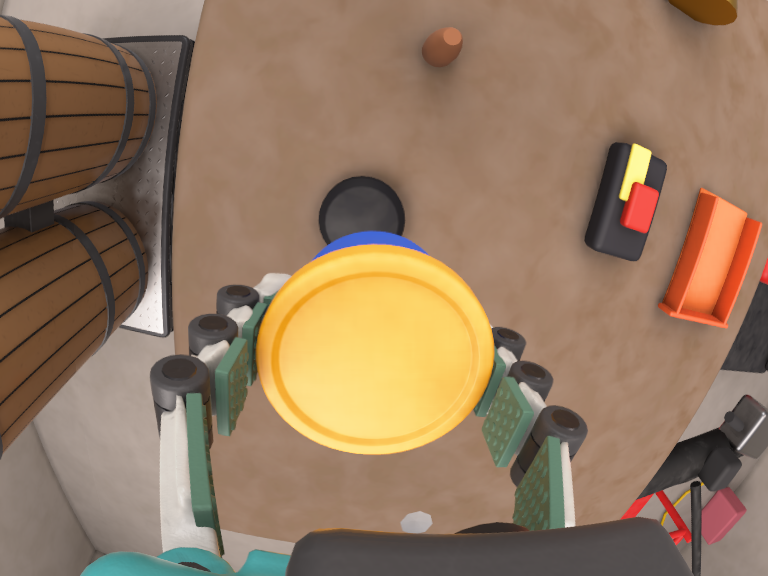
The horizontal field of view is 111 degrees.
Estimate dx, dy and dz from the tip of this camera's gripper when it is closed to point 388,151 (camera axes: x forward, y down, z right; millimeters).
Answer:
(148, -122, 8)

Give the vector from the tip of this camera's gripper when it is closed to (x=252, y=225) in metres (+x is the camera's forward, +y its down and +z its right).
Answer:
(0.165, -0.068, -0.104)

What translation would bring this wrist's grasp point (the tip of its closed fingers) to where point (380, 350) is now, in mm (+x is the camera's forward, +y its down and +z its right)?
(-34, 2, 4)

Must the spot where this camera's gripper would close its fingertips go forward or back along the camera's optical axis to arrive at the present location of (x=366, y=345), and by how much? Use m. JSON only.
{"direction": "back", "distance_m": 0.035}

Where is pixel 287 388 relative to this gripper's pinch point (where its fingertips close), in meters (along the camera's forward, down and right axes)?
(-0.030, 0.015, -0.025)

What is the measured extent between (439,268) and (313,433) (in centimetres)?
6.8

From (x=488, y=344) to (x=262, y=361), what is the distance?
6.7cm

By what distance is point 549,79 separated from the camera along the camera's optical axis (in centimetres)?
27.7

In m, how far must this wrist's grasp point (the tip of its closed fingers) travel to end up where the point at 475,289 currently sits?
0.21

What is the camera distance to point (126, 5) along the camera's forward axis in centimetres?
79.9

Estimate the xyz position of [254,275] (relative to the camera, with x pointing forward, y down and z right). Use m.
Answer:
(0.330, -0.011, -0.112)

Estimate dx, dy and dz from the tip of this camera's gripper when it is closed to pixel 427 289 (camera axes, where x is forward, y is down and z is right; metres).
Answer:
(-0.041, -0.015, 0.017)

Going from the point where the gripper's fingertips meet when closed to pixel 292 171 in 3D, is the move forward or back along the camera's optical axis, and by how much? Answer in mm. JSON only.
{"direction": "forward", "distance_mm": 150}

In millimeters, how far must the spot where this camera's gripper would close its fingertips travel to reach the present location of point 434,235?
191

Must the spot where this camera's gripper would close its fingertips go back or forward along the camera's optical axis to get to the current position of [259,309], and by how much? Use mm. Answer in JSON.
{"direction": "back", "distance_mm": 27}

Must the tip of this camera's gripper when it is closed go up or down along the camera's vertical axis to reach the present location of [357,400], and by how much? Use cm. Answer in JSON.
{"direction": "down", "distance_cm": 1.9}

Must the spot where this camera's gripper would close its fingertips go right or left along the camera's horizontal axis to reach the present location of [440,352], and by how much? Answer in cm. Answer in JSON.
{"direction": "right", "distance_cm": 2.2}

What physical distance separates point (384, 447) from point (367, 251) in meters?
0.07

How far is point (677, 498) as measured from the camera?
184.2cm

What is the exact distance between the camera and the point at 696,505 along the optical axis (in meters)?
0.64
